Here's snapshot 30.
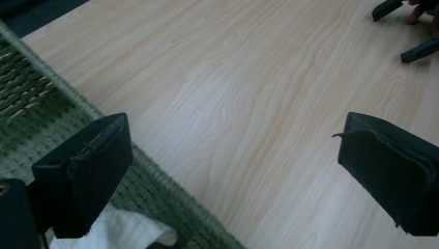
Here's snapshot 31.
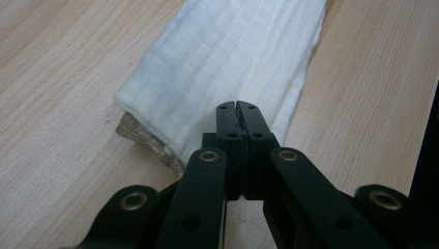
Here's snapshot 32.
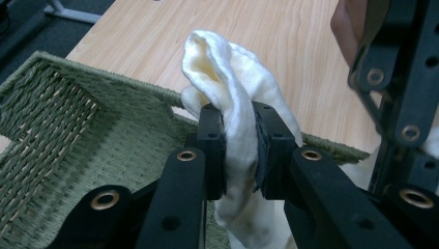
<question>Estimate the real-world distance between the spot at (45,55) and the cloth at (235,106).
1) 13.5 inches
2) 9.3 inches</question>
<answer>2)</answer>
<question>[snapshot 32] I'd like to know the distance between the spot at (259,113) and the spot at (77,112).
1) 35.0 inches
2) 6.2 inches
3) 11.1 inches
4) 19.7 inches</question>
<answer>3)</answer>
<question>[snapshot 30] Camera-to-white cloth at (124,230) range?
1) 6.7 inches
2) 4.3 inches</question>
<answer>1)</answer>
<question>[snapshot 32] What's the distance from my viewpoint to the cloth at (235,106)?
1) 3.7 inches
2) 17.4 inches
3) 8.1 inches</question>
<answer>1)</answer>
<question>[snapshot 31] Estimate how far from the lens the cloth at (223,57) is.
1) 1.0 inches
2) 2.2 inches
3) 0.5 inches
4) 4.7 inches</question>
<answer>4)</answer>
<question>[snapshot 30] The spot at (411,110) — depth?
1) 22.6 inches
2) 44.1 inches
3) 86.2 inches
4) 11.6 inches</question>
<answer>4)</answer>
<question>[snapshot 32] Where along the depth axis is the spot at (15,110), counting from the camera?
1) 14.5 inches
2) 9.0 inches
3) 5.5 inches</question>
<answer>2)</answer>
